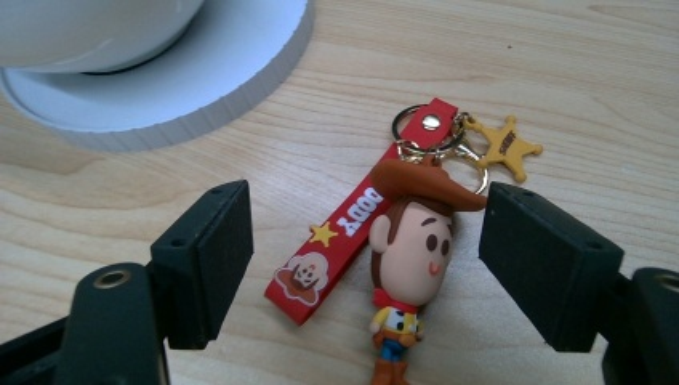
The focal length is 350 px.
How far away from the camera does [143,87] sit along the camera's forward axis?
16.0cm

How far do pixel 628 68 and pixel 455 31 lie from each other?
8.1 centimetres

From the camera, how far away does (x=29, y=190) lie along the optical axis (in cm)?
15.7

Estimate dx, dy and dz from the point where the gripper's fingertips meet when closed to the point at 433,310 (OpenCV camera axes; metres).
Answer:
(0.024, 0.035, 0.009)

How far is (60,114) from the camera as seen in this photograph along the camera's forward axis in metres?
0.16

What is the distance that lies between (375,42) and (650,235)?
5.67 inches

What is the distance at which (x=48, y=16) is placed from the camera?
11.5 centimetres

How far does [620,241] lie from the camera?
12.7 centimetres

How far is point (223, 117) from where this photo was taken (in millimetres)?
161

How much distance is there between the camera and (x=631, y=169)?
0.455 ft

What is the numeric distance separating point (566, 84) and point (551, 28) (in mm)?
38

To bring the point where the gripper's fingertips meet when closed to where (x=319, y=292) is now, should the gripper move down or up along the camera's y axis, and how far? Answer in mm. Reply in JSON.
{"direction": "down", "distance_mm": 27}

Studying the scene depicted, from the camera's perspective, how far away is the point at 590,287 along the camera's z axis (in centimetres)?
6.7

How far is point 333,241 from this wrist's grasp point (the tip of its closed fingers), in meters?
0.02

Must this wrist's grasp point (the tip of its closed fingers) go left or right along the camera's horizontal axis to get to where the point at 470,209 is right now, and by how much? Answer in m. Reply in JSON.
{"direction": "right", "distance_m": 0.030}

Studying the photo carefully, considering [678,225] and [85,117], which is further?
[85,117]

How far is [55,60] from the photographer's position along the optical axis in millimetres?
133

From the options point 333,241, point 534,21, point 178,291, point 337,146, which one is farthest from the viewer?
point 534,21

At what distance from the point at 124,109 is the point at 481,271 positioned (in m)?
0.16

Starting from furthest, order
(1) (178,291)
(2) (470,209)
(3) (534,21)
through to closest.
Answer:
(3) (534,21)
(2) (470,209)
(1) (178,291)

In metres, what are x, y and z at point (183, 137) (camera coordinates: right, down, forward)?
(-0.071, -0.025, 0.159)

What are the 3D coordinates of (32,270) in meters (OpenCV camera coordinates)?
(-0.124, 0.032, 0.140)

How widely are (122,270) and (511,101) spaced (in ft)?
0.53

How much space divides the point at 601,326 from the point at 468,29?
15.9cm

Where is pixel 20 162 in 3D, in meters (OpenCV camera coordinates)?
(-0.152, -0.014, 0.165)

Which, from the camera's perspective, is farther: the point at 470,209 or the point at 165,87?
the point at 165,87

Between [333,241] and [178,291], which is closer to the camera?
[178,291]
